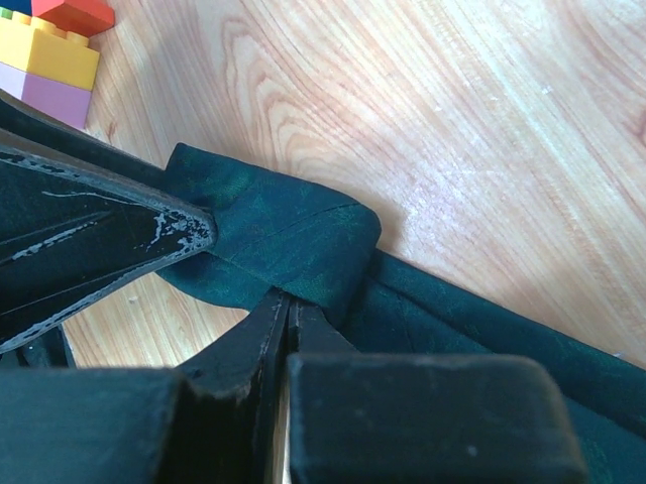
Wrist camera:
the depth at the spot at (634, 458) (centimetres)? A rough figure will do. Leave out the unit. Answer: 11
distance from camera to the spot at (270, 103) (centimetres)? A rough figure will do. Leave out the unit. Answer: 16
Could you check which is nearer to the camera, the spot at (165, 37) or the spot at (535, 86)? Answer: spot at (535, 86)
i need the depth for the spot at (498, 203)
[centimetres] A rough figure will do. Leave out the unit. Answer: 13
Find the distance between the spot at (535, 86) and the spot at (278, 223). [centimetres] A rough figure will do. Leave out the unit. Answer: 9
